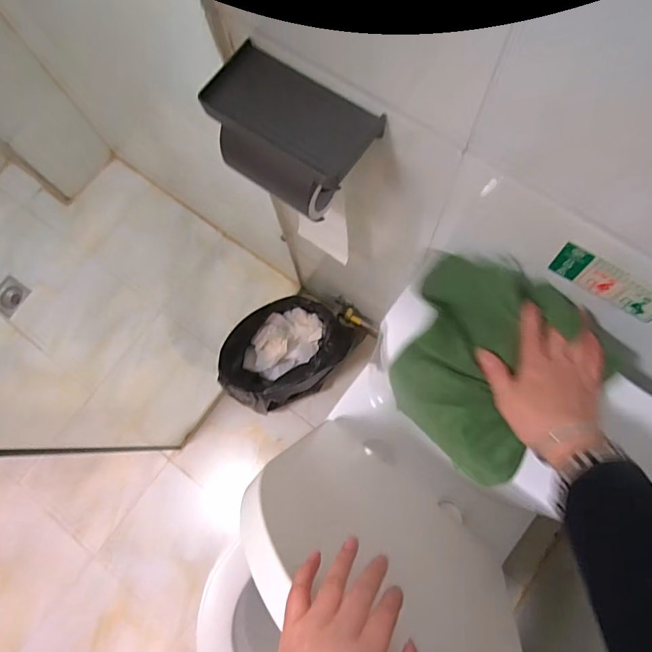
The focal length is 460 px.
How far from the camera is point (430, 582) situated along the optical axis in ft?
1.871

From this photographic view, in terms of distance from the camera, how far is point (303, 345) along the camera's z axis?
0.954m

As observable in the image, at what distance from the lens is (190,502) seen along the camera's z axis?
1010 millimetres

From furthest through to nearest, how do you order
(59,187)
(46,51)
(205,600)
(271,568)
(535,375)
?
(59,187) → (46,51) → (205,600) → (535,375) → (271,568)

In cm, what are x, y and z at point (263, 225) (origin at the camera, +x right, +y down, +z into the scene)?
(-13.6, -21.8, 99.2)

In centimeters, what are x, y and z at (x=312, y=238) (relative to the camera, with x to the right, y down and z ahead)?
(-2.0, -12.6, 65.7)

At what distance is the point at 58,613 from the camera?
94.4 cm

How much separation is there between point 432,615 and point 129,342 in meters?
0.854

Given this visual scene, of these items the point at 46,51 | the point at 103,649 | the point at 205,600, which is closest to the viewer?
the point at 205,600

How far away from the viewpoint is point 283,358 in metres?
0.952

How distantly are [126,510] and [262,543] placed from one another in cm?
75.4

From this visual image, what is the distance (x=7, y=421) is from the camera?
3.344 ft

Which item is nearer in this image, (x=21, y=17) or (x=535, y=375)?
(x=535, y=375)

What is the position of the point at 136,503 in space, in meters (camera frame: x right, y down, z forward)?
(-0.413, 0.388, 1.001)

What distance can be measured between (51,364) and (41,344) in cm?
5.2

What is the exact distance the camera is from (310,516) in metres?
0.619

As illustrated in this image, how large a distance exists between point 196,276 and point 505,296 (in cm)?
77.0

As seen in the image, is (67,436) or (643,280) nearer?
(643,280)

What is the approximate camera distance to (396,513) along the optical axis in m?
0.685

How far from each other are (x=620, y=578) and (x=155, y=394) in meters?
0.935

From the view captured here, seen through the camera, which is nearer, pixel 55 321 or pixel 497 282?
pixel 497 282

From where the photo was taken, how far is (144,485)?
100.4cm

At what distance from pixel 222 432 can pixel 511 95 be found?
84.6cm
